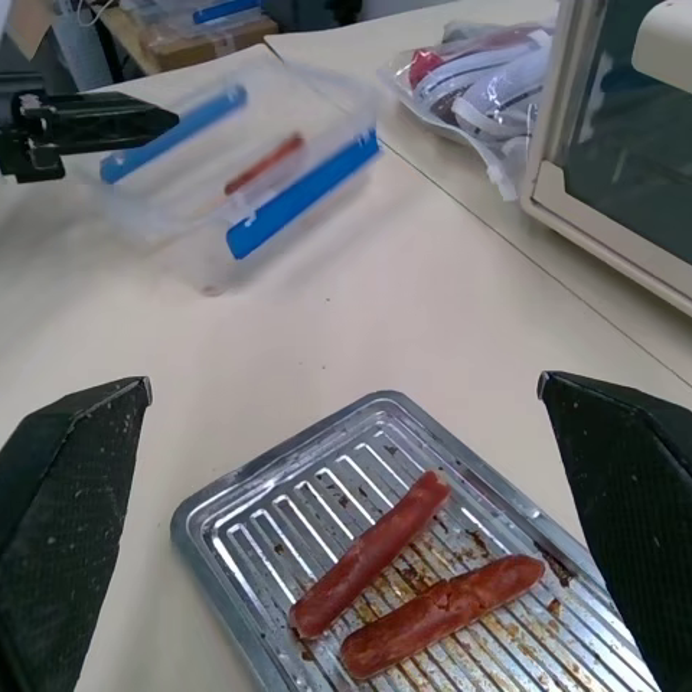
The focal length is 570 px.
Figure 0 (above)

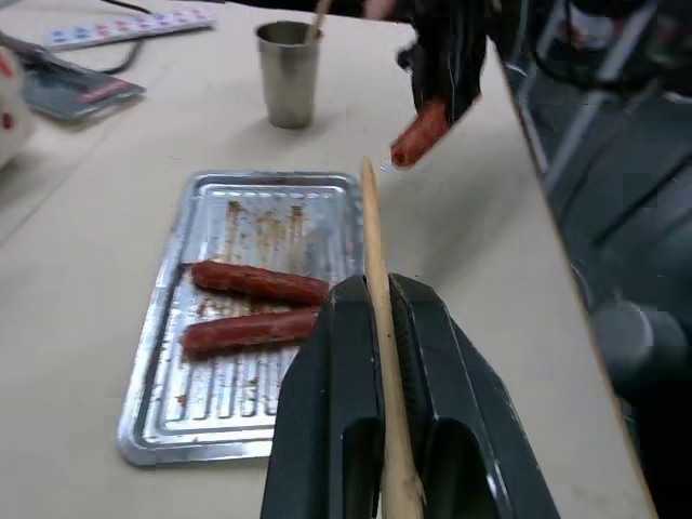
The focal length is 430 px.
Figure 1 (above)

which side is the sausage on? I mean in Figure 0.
right
